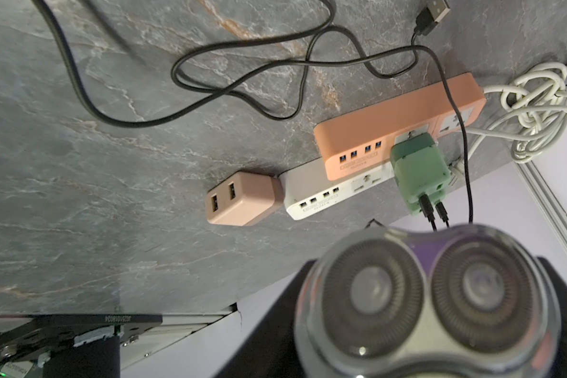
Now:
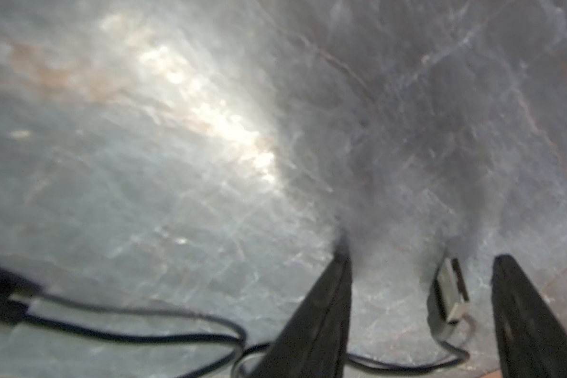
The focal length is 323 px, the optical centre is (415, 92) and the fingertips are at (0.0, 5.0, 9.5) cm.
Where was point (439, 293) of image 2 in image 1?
[429, 12]
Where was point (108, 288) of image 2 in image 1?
out of view
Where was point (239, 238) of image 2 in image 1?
out of view
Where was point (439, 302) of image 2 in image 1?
[429, 17]
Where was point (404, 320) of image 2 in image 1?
[397, 35]
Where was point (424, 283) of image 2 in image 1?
[417, 12]
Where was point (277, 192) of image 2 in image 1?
out of view
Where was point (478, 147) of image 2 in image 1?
out of view
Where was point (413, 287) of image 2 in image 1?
[413, 13]
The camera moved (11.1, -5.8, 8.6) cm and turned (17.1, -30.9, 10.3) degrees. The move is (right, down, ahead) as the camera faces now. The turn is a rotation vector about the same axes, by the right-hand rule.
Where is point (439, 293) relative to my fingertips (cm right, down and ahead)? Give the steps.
In image 1: (429, 12)
Lens distortion: small, but non-square pixels can throw off triangulation
Depth: about 10.3 cm
Right of the camera: about 0.8 cm
Down from the camera: about 6.0 cm
Offset = (right, down, depth) - fingertips = (0.8, 6.0, 10.3) - (0.0, 5.0, 9.5) = (0.8, 1.0, 0.8) cm
Between the fingers? maybe
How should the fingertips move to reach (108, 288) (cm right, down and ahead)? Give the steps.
In image 1: out of view, so can't triangulate
Depth: about 8.3 cm
Right of the camera: about -7.9 cm
Down from the camera: about 4.7 cm
Offset = (right, down, depth) - fingertips = (-7.9, 4.7, 8.3) - (0.0, 5.0, 9.5) = (-7.9, -0.3, -1.2) cm
Between the fingers? no
